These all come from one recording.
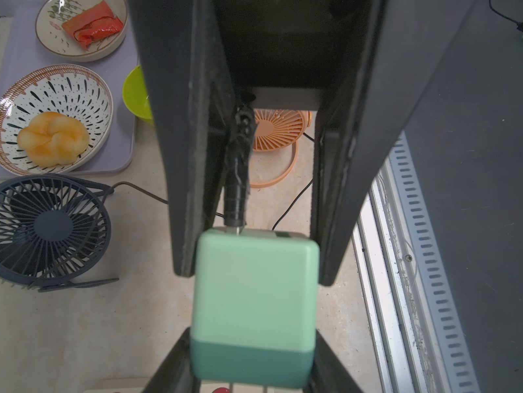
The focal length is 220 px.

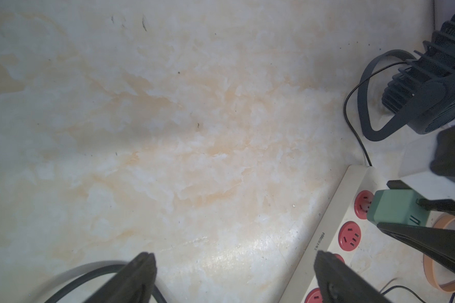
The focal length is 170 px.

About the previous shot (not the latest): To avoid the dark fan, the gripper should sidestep right.
